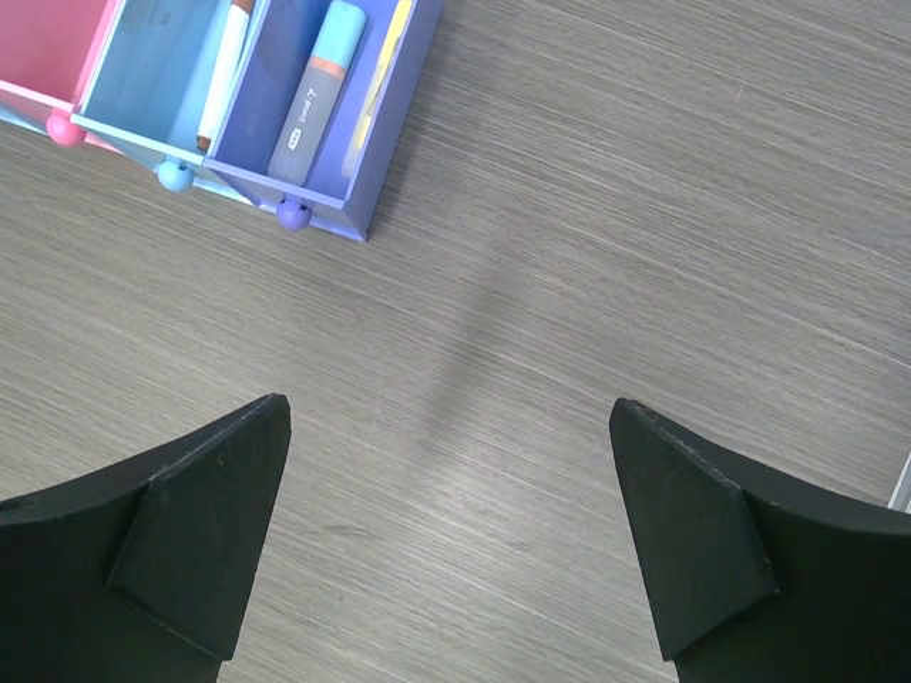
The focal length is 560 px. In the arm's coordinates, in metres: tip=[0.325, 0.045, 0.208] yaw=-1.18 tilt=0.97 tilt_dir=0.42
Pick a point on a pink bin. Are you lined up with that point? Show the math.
Pink bin: at (51, 39)
Spot straight below the gripper: (465, 401)
Error right in the picture ~ -0.252 m
Error up in the picture ~ 0.215 m
Picture right, in the arm's axes = (cos(yaw), sin(yaw)) = (cos(-1.18), sin(-1.18)) = (0.381, -0.925)
Picture up, in the arm's axes = (-sin(yaw), cos(yaw)) = (0.925, 0.381)
Move = error right * picture right + error up * picture up = -0.252 * (0.381, -0.925) + 0.215 * (0.925, 0.381) = (0.103, 0.315) m
New position = tip + move = (0.325, 0.045) + (0.103, 0.315) = (0.428, 0.360) m
Length of the move = sqrt(0.103**2 + 0.315**2) = 0.331 m
Lined up (within 0.02 m)? 0.331 >= 0.02, so no
